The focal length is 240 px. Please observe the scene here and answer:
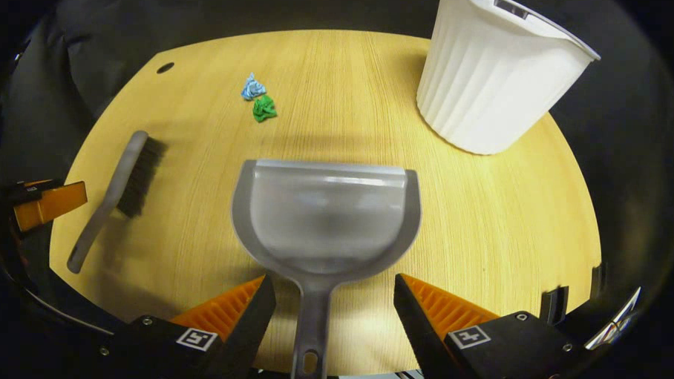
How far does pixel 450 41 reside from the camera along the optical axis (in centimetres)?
18.0

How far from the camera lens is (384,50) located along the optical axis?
424mm

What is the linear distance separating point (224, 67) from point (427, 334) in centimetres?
56.6

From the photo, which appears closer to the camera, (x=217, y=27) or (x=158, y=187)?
(x=158, y=187)

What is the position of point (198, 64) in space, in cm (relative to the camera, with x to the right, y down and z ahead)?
(-33.3, -33.9, 42.1)

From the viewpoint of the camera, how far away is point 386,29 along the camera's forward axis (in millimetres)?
460

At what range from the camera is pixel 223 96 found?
35.4cm

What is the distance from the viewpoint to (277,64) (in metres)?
0.395

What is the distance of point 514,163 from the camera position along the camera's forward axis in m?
0.285

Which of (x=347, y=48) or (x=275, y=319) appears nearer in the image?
(x=275, y=319)

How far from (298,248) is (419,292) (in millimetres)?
139

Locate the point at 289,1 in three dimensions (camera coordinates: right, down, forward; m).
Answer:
(-0.114, -0.522, 0.392)

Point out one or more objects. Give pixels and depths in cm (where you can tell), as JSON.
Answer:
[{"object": "white ribbed garbage bin", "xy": [492, 76], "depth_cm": 17.1}, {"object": "green paper ball", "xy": [264, 107], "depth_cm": 31.2}, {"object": "grey dustpan", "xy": [326, 218], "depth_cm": 24.4}, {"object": "broom", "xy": [117, 194]}, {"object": "desktop", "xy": [485, 225], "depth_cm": 24.3}]

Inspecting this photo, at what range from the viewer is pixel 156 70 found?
43.3cm

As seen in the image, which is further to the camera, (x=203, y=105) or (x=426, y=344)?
(x=203, y=105)

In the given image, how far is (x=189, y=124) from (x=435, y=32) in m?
0.394

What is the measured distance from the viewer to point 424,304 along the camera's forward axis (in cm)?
11.0

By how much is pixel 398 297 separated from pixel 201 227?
22.8 cm
